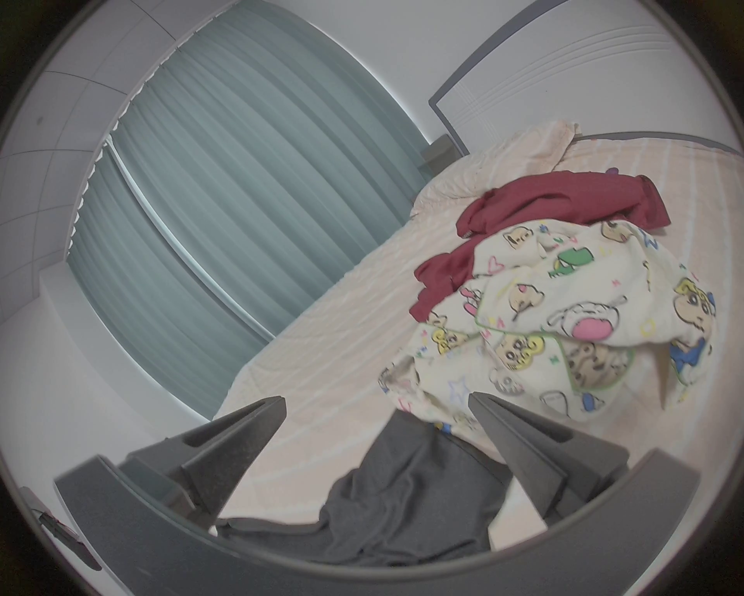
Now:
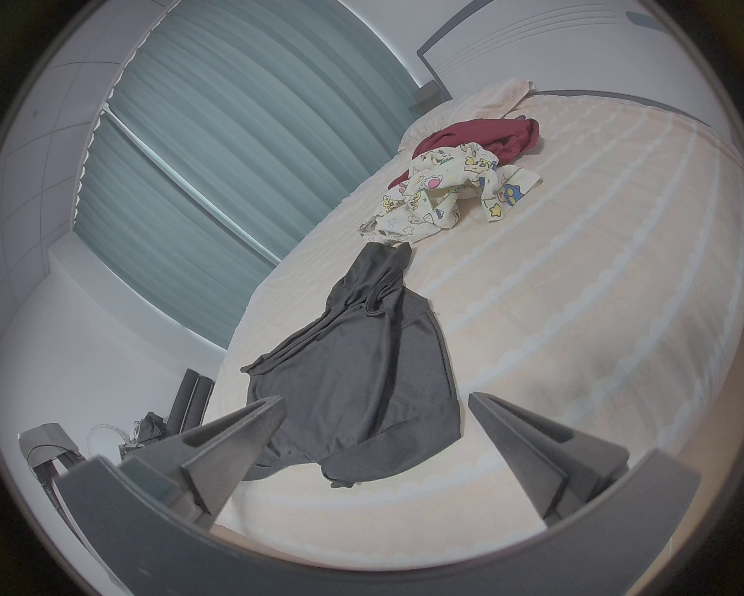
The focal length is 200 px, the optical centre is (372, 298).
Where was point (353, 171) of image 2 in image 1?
[360, 241]
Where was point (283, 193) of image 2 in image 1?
[279, 261]
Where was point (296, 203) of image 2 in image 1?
[294, 274]
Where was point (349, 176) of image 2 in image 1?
[356, 246]
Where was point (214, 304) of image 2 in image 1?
[200, 374]
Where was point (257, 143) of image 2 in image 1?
[253, 203]
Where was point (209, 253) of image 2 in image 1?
[196, 319]
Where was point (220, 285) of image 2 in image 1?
[206, 355]
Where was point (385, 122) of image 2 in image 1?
[394, 185]
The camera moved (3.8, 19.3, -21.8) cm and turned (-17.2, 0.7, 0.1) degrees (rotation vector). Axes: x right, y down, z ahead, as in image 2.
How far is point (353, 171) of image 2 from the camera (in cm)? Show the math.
Match in image 1: (360, 241)
Lens distortion: too large to triangulate
Depth ≈ 136.8 cm
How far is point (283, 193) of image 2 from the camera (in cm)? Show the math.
Match in image 1: (279, 261)
Lens distortion: too large to triangulate
Depth ≈ 136.4 cm
